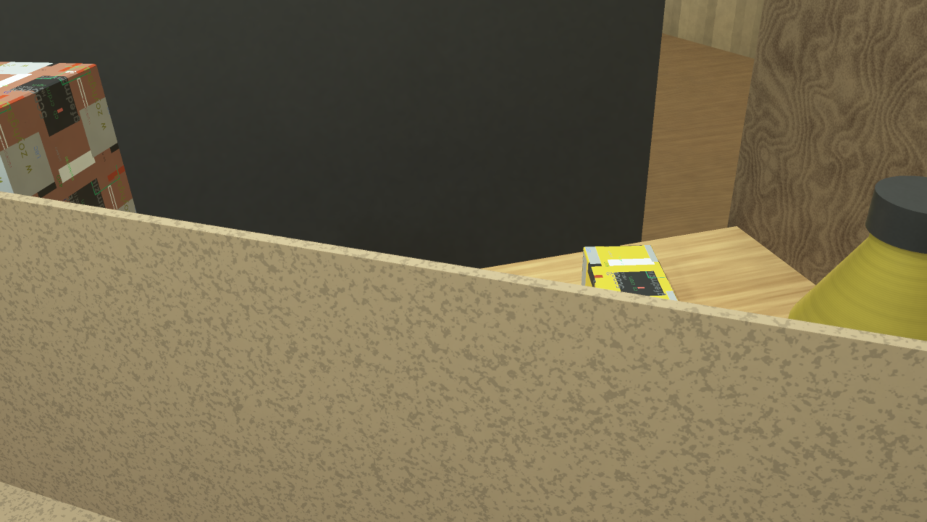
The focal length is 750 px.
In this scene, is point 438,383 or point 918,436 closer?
point 918,436

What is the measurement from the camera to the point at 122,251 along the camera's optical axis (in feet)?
0.859

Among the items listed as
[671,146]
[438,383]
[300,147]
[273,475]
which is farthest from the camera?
[671,146]

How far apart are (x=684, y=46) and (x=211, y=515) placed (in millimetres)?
4529

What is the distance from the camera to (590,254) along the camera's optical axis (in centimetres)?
49.4

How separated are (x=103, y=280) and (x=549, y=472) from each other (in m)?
0.173

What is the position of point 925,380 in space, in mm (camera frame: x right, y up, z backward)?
(112, -29, -181)

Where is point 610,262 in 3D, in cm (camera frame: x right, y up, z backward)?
(9.5, -0.1, -48.4)

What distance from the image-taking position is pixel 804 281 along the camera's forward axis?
0.526 meters

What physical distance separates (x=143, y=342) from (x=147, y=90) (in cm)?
39.0

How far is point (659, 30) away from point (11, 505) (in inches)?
24.56

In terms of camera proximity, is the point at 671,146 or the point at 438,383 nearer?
the point at 438,383

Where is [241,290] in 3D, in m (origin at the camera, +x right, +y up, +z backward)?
(-0.074, -0.010, -0.250)

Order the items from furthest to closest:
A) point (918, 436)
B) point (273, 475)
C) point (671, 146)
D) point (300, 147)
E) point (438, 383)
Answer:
point (671, 146), point (300, 147), point (273, 475), point (438, 383), point (918, 436)

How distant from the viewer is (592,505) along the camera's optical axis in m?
0.240

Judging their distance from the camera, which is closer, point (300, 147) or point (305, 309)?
point (305, 309)

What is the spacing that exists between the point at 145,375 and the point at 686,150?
9.552 ft

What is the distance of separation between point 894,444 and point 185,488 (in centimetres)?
26.7

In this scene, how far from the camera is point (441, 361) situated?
23.3cm

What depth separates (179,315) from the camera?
0.876 feet

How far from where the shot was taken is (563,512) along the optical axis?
0.807 feet

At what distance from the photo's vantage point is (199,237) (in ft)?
0.804

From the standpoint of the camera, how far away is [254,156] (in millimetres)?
656
